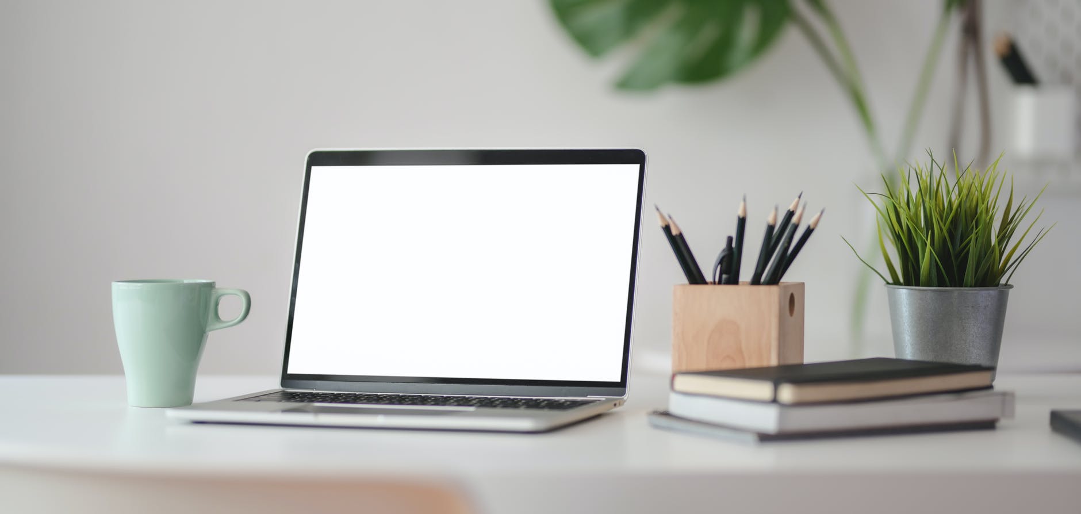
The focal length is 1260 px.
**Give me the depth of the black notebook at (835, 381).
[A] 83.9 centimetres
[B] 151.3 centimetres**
A

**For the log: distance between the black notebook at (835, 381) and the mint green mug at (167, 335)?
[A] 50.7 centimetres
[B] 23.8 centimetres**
A

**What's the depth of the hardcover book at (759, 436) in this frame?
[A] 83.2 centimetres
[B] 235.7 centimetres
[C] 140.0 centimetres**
A

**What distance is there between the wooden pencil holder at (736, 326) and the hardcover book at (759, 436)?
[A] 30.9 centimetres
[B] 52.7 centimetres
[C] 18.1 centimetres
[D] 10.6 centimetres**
C

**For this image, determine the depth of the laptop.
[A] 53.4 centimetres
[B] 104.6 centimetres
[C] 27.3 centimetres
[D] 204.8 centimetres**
B

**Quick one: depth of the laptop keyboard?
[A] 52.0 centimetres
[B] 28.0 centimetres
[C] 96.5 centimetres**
C

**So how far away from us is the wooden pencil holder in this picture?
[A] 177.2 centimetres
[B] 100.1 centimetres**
B

